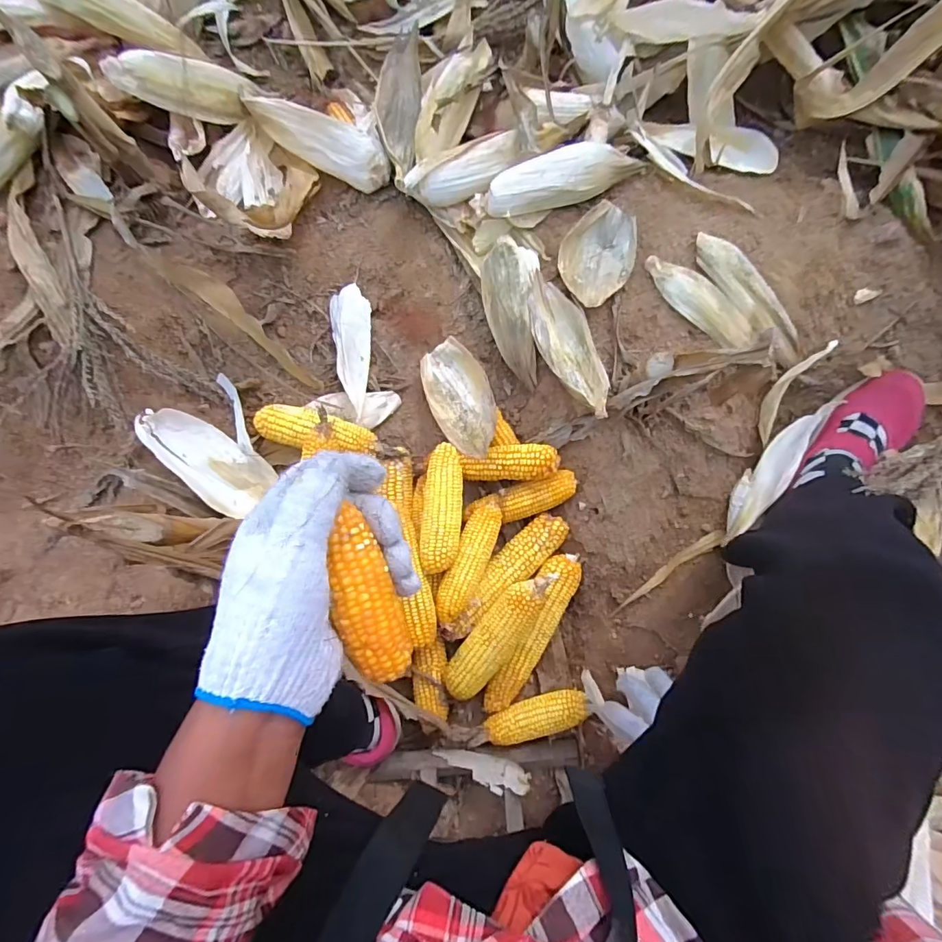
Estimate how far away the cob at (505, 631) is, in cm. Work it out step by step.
Endpoints: (545, 575), (454, 699)
Real size ≈ 19.3 cm
Size in the image = √((545 − 454)² + (699 − 575)²) = 154 px
Focal length ≈ 480 px
Depth = focal length × real size ÷ size in the image = 480 × 19.3 ÷ 154 = 60.2 cm
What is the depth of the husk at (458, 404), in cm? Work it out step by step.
Endpoints: (438, 344), (484, 458)
Real size ≈ 16.9 cm
Size in the image = √((484 − 438)² + (458 − 344)²) = 123 px
Depth = focal length × real size ÷ size in the image = 480 × 16.9 ÷ 123 = 66.0 cm
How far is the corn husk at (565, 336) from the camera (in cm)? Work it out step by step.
Endpoints: (541, 273), (593, 412)
Real size ≈ 19.3 cm
Size in the image = √((593 − 541)² + (412 − 273)²) = 148 px
Depth = focal length × real size ÷ size in the image = 480 × 19.3 ÷ 148 = 62.6 cm
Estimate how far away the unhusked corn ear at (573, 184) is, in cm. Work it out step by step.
Endpoints: (488, 215), (635, 158)
Real size ≈ 22.5 cm
Size in the image = √((635 − 488)² + (215 − 158)²) = 158 px
Depth = focal length × real size ÷ size in the image = 480 × 22.5 ÷ 158 = 68.4 cm
